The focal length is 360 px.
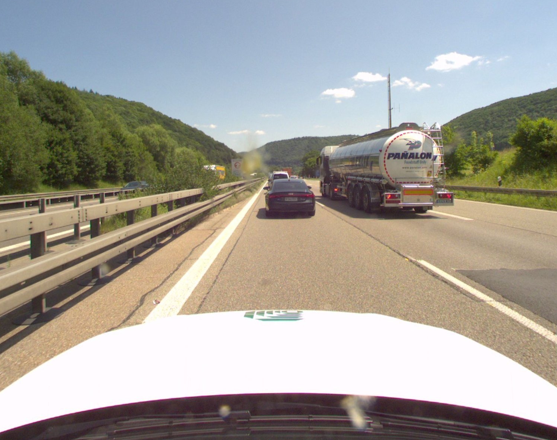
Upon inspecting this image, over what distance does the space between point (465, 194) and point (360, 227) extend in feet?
47.1

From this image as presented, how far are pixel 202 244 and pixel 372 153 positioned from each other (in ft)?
26.6

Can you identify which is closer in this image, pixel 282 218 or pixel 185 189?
pixel 185 189

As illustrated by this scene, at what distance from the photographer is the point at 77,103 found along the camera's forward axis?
4424 centimetres

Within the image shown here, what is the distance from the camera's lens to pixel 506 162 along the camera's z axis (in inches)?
1134

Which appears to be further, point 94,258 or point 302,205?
point 302,205

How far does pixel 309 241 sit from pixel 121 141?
58.1 m

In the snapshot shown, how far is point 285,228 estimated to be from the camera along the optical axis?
35.1 ft

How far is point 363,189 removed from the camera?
14.9 metres

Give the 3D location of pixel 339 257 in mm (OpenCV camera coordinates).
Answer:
(1133, 673, 6994)

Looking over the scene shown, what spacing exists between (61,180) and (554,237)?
4345 cm

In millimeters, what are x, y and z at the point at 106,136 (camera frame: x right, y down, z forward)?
(-27521, -13135, 55749)

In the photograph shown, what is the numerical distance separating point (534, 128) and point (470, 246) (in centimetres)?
2188

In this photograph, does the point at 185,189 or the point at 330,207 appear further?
the point at 330,207

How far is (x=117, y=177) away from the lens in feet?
181

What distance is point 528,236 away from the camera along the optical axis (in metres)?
8.96

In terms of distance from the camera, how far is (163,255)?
7.09 metres

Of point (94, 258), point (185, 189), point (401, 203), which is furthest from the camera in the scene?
point (401, 203)

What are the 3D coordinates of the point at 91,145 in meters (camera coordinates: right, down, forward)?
(-24.27, -9.49, 45.30)

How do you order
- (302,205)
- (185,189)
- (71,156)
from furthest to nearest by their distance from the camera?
(71,156), (302,205), (185,189)

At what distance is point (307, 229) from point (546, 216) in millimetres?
8995

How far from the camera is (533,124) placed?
2510cm

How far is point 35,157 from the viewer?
1356 inches
